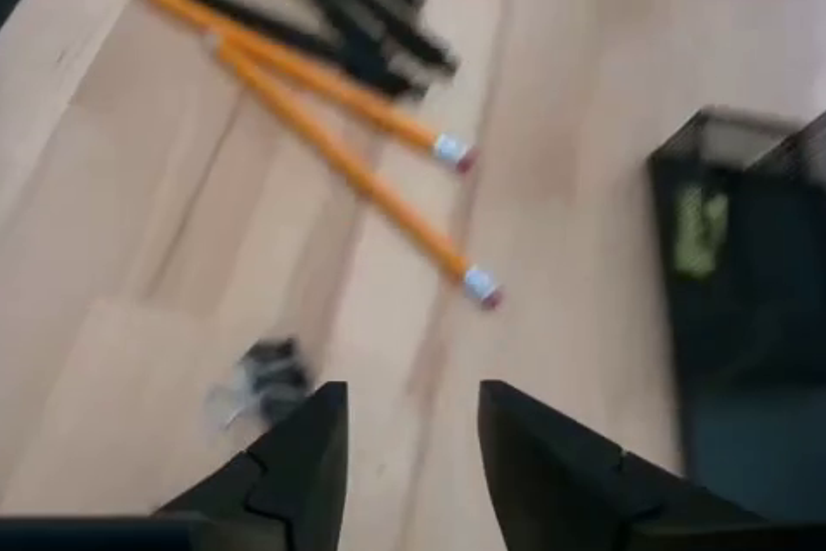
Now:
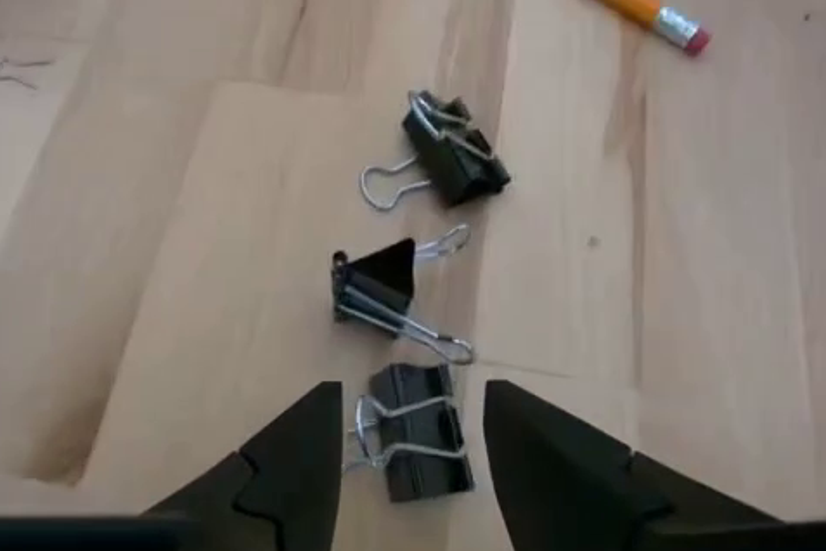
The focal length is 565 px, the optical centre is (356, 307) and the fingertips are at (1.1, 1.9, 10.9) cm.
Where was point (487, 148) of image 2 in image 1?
[309, 384]
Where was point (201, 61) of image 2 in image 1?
[84, 275]
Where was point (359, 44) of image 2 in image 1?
[221, 275]
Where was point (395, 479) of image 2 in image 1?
out of view
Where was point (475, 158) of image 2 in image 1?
[297, 395]
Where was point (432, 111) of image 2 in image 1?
[266, 355]
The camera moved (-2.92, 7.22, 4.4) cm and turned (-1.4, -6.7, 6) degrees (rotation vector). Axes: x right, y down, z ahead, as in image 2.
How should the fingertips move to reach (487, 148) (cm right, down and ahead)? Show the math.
In image 1: (309, 384)
Lens distortion: small
Corrected for the turn = (309, 384) rotated by (1.4, 6.7, -6) degrees = (383, 371)
Disparity in y = 371 - 148 = 223 px
Pixels from centre = 371 - 307 = 64 px
Depth = (focal length · move down - pixels from centre · move ahead) / disparity = (565 · 7.22 - 64 · 4.4) / 223 = (4079.3 - 281.6) / 223 = 3797.7 / 223 = 17.0 cm
Right of the camera = (x - centre x) · depth / focal length = (487 - 356) · 17.0 / 565 = 3.9 cm
Down from the camera = (y - centre y) · depth / focal length = (148 - 307) · 17.0 / 565 = -4.8 cm
From the fingertips = (right, down, depth) - fingertips = (3.9, -4.8, 17.0) - (1.1, 1.9, 10.9) = (2.8, -6.7, 6.1) cm
Would the fingertips close on that exact spot? no
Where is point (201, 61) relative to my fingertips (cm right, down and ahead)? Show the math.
In image 1: (84, 275)
Lens distortion: small
Corrected for the turn = (84, 275) rotated by (1.4, 6.7, -6) degrees = (159, 287)
Disparity in y = 287 - 61 = 226 px
Pixels from centre = 287 - 307 = -20 px
Depth = (focal length · move down - pixels from centre · move ahead) / disparity = (565 · 7.22 - (-20) · 4.4) / 226 = (4079.3 - (-88)) / 226 = 4167.3 / 226 = 18.4 cm
Right of the camera = (x - centre x) · depth / focal length = (201 - 356) · 18.4 / 565 = -5.0 cm
Down from the camera = (y - centre y) · depth / focal length = (61 - 307) · 18.4 / 565 = -8.0 cm
From the fingertips = (right, down, depth) - fingertips = (-5.0, -8.0, 18.4) - (1.1, 1.9, 10.9) = (-6.1, -9.9, 7.5) cm
Would the fingertips close on that exact spot? no
